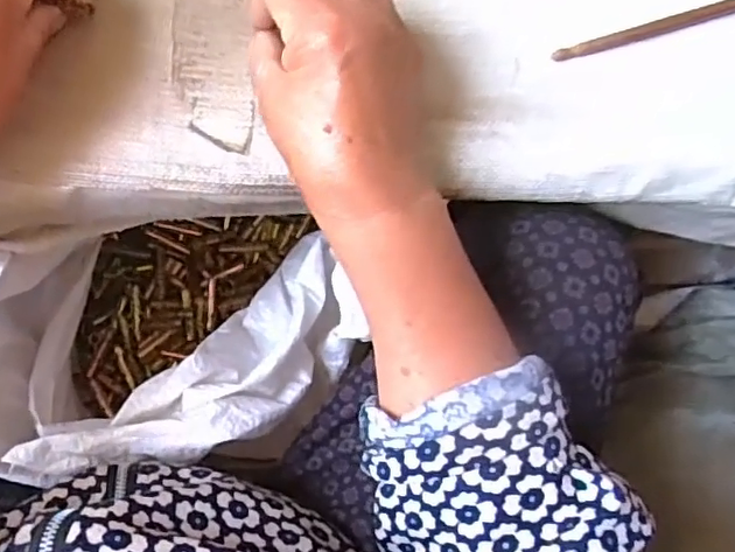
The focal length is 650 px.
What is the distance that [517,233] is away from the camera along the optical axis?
37.9 centimetres

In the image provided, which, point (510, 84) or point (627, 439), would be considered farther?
point (627, 439)

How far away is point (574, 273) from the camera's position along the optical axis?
0.363m

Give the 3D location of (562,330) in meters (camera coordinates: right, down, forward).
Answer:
(0.100, 0.030, 0.358)

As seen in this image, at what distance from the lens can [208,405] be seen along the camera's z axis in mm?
401

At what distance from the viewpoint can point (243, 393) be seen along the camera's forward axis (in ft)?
1.358

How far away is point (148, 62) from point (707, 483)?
1.900ft

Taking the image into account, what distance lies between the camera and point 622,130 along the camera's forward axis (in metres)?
0.360

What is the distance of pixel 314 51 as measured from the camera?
0.271m

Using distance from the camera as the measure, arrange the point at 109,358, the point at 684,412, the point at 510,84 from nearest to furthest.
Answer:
the point at 510,84 < the point at 109,358 < the point at 684,412

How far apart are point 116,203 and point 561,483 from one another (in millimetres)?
255

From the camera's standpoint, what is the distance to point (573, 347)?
35.9 cm

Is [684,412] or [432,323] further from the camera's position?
[684,412]

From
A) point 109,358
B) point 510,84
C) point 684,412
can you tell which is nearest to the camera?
point 510,84

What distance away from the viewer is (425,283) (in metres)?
0.292

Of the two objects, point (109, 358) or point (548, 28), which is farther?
point (109, 358)

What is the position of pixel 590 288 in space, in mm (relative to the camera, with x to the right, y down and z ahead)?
(115, 8, 362)

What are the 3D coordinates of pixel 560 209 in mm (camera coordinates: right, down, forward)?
(106, -37, 388)

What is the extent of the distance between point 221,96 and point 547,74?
17.1 cm

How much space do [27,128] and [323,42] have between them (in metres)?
0.159

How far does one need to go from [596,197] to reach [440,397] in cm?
14.8

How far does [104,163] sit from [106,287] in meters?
0.237

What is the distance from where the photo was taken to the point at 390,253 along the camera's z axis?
285mm
